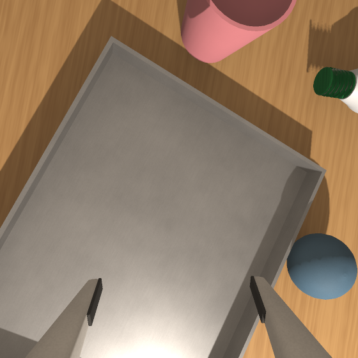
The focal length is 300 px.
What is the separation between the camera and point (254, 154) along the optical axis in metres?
0.282

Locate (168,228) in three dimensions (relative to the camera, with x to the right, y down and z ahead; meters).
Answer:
(-0.009, 0.043, 0.262)

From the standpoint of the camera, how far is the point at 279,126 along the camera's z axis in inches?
11.50

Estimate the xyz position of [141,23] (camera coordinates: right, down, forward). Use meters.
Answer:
(-0.032, -0.135, 0.261)

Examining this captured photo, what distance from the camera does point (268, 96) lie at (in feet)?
0.949

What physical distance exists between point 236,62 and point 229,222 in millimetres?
150

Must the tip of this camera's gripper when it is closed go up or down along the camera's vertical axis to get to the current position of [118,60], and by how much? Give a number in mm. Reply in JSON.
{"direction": "up", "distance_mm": 148}

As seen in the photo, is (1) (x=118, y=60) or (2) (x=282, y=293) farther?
(2) (x=282, y=293)

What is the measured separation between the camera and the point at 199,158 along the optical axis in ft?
0.884

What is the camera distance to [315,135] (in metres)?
0.302

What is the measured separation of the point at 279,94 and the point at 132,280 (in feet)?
0.722

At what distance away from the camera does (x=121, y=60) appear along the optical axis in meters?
0.254

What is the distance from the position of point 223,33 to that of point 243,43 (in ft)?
0.075

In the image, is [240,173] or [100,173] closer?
[100,173]

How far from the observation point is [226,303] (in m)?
0.275

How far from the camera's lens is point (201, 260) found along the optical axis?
0.269m

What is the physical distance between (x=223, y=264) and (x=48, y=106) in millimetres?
203

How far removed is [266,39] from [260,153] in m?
0.110

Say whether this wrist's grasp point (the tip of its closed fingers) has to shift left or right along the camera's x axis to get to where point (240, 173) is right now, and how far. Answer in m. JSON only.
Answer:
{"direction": "right", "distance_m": 0.058}

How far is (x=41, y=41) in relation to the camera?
242mm

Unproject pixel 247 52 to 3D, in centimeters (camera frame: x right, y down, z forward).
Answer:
(6.4, -12.0, 28.4)

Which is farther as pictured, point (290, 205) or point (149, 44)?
point (290, 205)

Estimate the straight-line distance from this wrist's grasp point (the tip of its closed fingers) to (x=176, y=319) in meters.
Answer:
0.143

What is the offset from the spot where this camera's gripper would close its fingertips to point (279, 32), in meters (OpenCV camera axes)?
(0.099, -0.191, 0.151)
